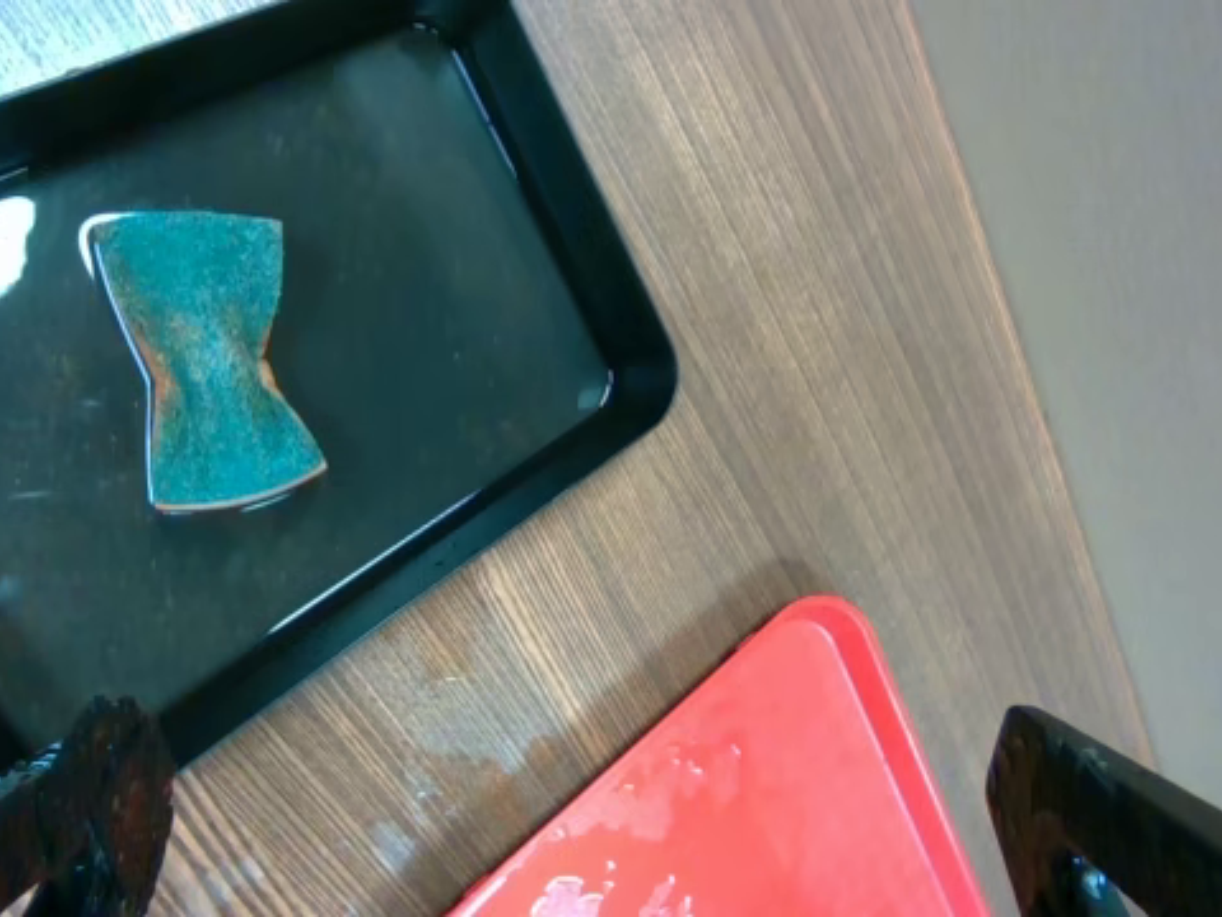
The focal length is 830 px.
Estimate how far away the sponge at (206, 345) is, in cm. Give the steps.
Physical size ~ 9.2 cm
Edges: (180, 211), (237, 506)
Size in the image = sqrt((237 - 180)**2 + (506 - 211)**2) = 300 px
Depth = focal length * physical size / size in the image = 830 * 9.2 / 300 = 25.5 cm
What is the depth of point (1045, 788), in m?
0.08
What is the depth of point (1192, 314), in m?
0.43
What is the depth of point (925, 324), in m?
0.47
